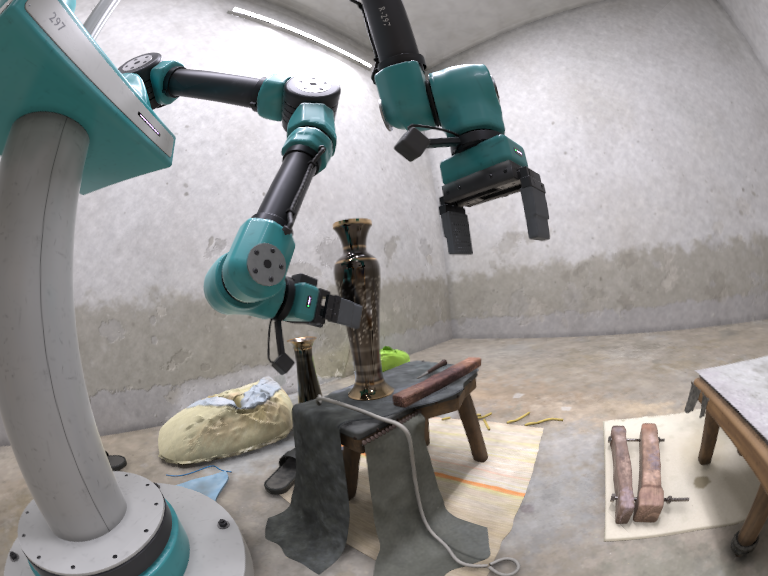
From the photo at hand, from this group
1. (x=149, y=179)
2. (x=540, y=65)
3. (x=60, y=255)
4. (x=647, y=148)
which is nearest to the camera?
(x=60, y=255)

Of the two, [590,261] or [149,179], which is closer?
[149,179]

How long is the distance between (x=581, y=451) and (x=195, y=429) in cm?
104.2

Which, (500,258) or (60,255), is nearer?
(60,255)

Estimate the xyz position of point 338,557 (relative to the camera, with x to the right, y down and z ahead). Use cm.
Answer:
(-7.7, 45.6, 34.7)

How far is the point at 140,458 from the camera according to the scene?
1.955 ft

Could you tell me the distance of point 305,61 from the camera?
60.35 inches

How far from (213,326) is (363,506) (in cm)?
96.0

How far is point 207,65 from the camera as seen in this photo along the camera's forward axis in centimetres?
105.8

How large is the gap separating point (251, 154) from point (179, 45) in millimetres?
838

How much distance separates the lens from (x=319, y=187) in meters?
1.578

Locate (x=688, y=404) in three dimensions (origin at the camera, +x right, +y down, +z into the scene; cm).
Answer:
(59.1, 22.6, 31.8)

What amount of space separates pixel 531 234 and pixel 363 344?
1.193 ft

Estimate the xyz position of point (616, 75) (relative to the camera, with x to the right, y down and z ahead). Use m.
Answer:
(1.666, -1.523, 1.242)

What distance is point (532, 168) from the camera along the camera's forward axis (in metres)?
1.848

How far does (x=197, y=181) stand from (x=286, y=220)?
108.2 cm

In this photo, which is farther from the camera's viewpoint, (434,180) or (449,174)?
(434,180)

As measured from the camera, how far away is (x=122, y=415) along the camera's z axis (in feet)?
2.473

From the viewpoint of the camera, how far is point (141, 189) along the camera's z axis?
2.912ft

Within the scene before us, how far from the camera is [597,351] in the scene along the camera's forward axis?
1.288 m

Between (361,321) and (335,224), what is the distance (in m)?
0.187

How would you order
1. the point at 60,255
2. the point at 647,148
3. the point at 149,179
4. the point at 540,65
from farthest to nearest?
the point at 540,65
the point at 647,148
the point at 149,179
the point at 60,255

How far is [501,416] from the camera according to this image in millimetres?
852
